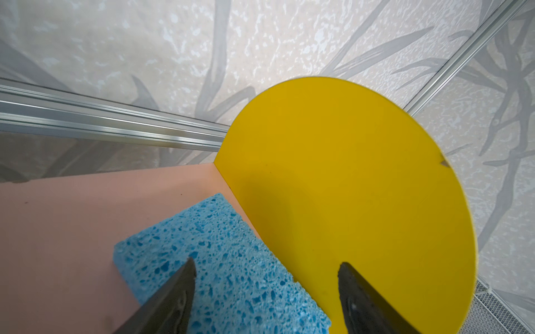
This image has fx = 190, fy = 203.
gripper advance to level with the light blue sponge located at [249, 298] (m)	0.005
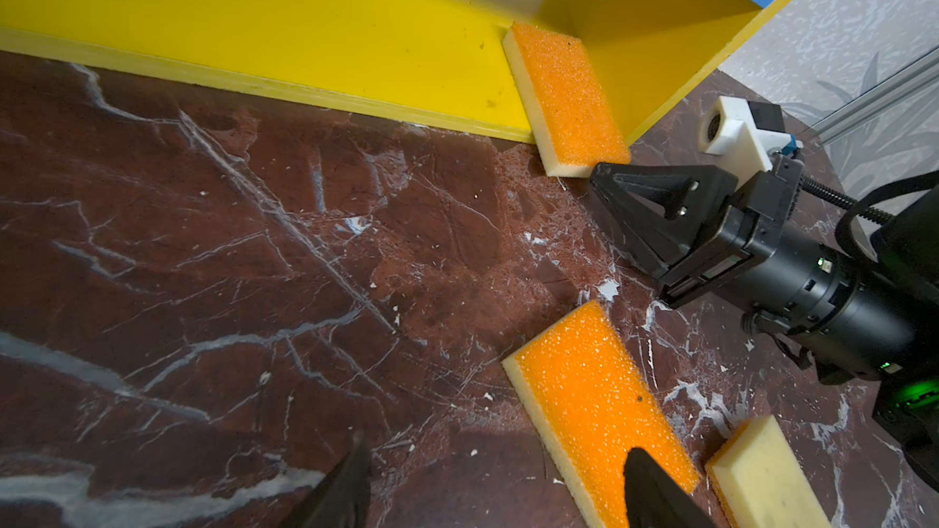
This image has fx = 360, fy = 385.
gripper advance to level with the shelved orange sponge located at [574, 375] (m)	0.089
